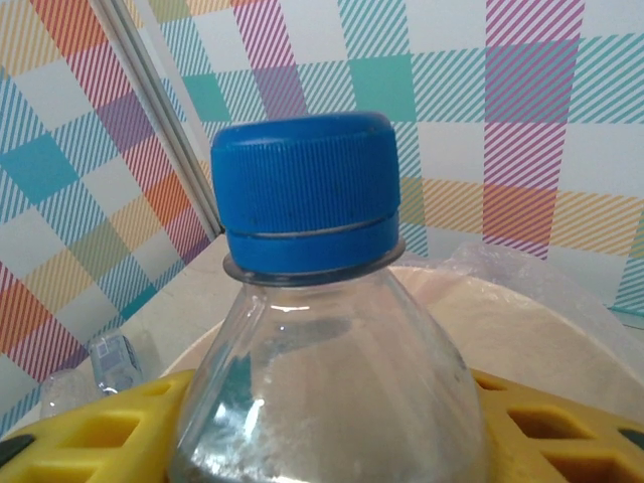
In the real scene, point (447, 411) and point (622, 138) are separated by 48.9 centimeters, point to point.
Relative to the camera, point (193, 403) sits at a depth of 6.9 centimeters.
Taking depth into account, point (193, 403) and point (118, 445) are 1.7 centimeters apart.
